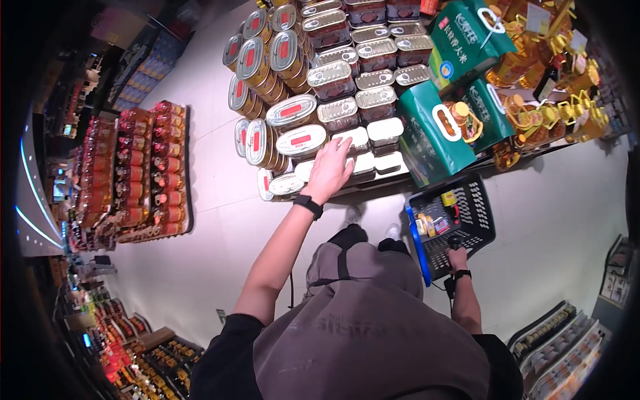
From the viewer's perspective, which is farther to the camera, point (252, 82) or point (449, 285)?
point (449, 285)

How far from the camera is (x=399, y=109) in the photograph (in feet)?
1.607

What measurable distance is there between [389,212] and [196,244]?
1.899 metres

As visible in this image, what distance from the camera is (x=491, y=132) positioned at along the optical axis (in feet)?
1.363

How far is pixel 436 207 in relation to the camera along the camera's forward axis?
127.4cm

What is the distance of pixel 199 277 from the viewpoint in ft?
5.938

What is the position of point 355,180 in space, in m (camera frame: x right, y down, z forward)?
(0.099, -0.065, 0.785)

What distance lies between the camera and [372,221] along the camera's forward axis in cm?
139.1

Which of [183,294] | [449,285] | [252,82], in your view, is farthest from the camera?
[183,294]

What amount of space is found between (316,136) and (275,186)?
282mm

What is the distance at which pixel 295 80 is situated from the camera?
43.2 centimetres

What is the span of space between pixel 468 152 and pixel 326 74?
38.5cm

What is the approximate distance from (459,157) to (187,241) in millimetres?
2395

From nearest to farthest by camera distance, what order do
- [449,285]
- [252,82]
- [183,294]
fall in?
[252,82] → [449,285] → [183,294]

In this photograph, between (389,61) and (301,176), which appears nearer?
(389,61)

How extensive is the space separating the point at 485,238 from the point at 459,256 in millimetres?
479

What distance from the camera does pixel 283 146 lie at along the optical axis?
21.69 inches

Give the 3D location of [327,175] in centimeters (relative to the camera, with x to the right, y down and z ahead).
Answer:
(-0.5, -4.7, 44.2)

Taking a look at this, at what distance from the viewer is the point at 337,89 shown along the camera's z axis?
456 mm

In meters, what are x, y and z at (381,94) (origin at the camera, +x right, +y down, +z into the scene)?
(0.124, -0.249, 0.439)

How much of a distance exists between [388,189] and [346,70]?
3.564 ft

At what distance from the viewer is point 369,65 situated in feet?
1.378

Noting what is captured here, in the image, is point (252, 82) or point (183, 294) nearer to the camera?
point (252, 82)
